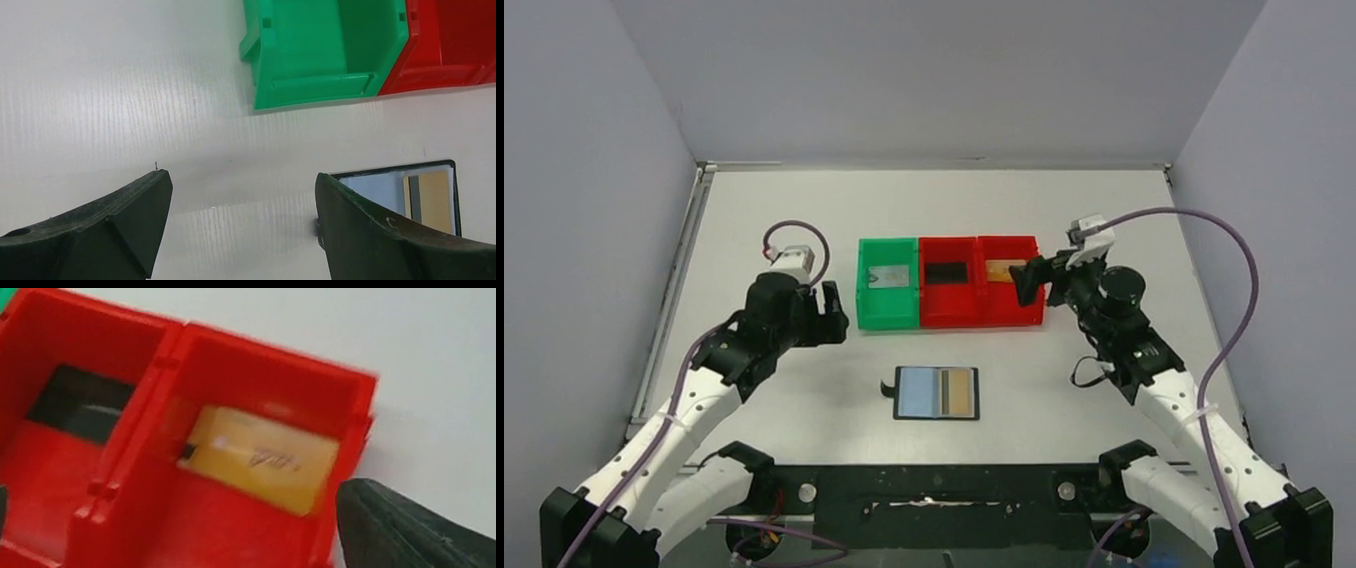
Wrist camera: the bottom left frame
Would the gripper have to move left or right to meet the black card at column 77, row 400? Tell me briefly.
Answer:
Left.
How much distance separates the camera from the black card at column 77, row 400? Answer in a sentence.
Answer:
I'd say 0.420 metres.
